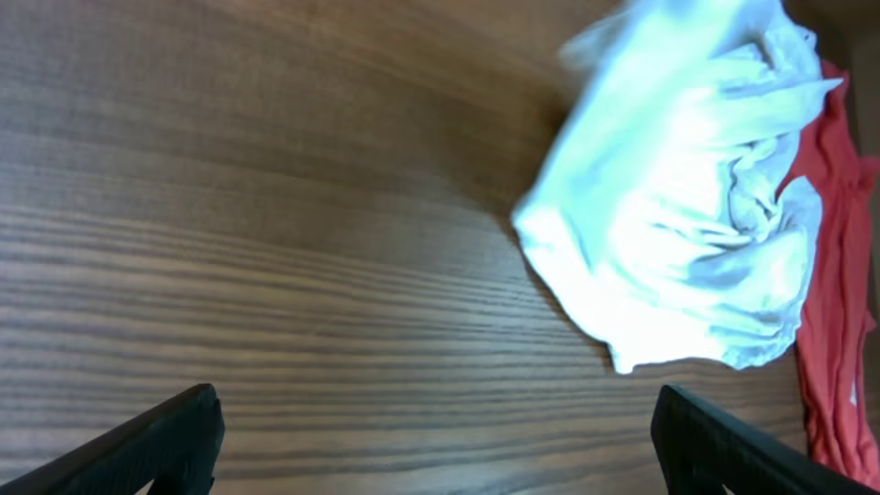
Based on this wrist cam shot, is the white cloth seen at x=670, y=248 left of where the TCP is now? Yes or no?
no
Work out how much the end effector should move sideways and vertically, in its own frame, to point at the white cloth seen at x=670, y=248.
right by 216 mm, down by 112 mm
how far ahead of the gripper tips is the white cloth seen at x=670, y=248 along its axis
roughly 307 mm
